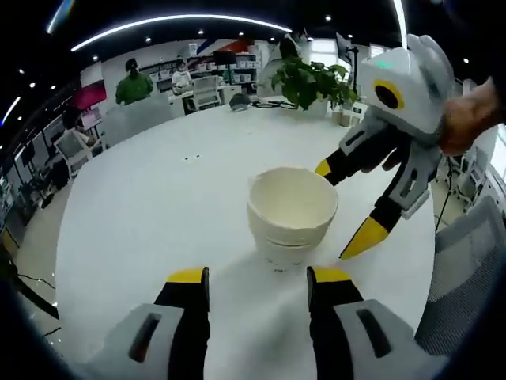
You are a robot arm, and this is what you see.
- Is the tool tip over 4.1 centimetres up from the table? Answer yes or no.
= yes
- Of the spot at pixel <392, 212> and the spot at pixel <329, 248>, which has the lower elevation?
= spot at pixel <329, 248>
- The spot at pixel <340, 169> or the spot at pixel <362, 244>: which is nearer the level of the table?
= spot at pixel <362, 244>
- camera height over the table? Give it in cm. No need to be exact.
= 20
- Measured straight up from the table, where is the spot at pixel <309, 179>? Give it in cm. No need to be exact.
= 11
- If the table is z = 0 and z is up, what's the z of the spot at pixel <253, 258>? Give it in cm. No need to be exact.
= 0
